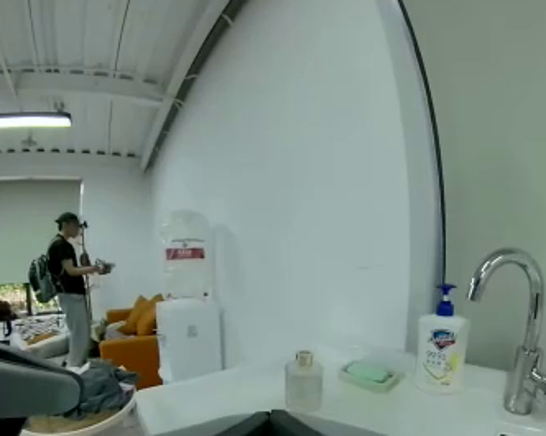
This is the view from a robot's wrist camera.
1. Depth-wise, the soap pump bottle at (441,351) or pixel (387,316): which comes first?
soap pump bottle at (441,351)
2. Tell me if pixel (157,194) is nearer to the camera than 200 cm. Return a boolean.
False
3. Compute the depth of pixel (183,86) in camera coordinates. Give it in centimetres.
238.7
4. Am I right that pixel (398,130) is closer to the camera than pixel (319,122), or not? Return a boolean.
True
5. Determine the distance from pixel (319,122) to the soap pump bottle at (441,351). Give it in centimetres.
73.0
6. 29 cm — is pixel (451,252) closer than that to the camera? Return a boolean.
False
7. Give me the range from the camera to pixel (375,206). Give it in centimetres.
60.7
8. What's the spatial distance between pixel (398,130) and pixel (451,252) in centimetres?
33.2
